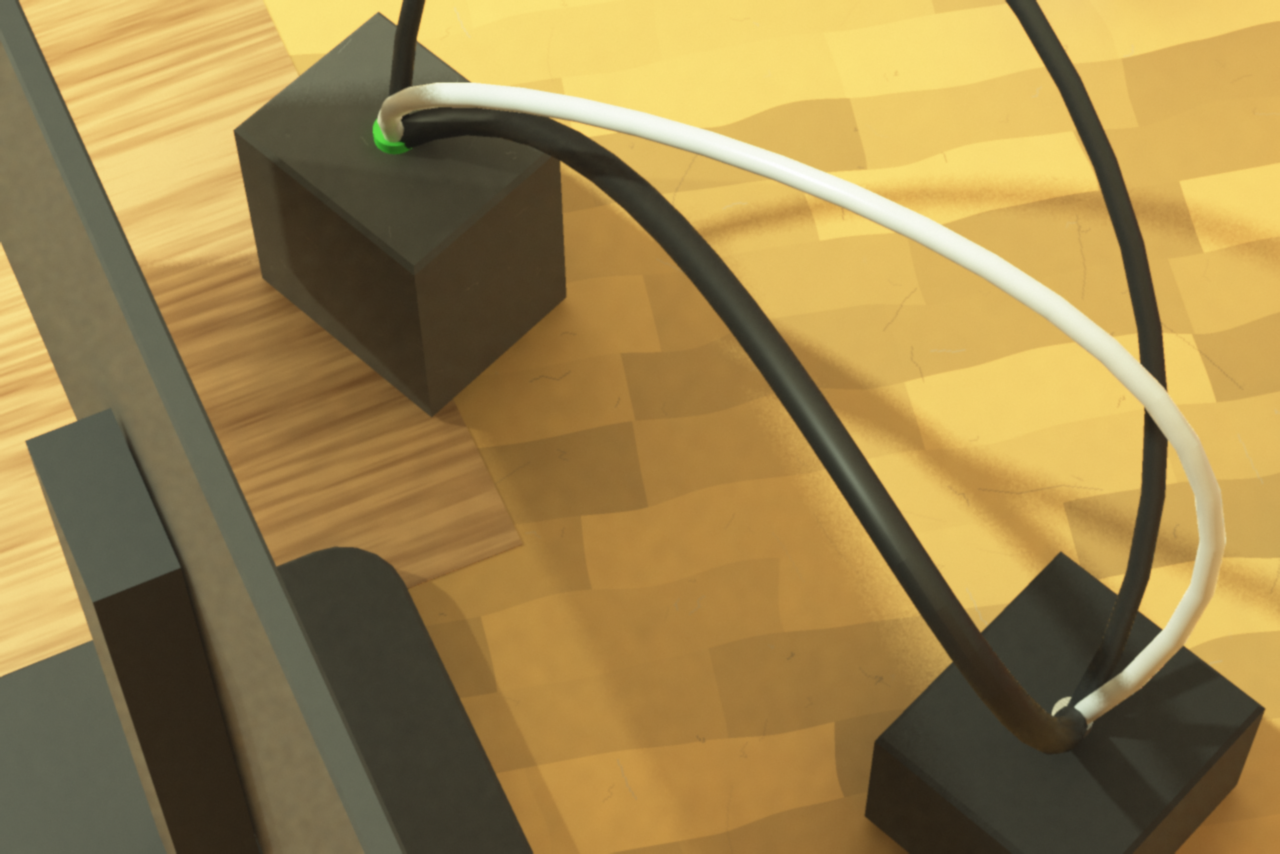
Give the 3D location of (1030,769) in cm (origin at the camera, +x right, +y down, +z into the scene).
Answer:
(12.9, 11.3, 105.2)

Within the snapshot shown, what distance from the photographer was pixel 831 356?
1213 mm

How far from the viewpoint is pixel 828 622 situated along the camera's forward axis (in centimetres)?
115.5

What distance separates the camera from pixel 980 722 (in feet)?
3.482

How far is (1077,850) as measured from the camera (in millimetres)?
1038

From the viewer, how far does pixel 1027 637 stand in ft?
3.535

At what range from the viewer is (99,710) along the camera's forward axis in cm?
112.7

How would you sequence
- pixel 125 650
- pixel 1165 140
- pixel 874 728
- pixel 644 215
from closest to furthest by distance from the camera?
pixel 125 650 < pixel 644 215 < pixel 874 728 < pixel 1165 140

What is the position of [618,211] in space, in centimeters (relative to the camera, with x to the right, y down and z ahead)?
(-0.8, -8.5, 124.8)

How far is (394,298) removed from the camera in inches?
44.99

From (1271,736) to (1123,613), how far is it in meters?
0.128

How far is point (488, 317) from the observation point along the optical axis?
1.182m

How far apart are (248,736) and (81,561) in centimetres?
6.8

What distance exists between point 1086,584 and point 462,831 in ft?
0.760

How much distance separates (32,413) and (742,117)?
304 mm

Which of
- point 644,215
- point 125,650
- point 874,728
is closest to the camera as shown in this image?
point 125,650

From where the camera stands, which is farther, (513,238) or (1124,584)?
(513,238)

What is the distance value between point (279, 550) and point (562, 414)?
119 mm

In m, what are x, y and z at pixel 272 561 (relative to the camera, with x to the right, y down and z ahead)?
(-0.080, 0.029, 0.694)

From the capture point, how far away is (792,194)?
125.2 cm

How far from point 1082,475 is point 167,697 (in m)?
0.414

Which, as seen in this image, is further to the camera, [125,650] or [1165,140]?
[1165,140]
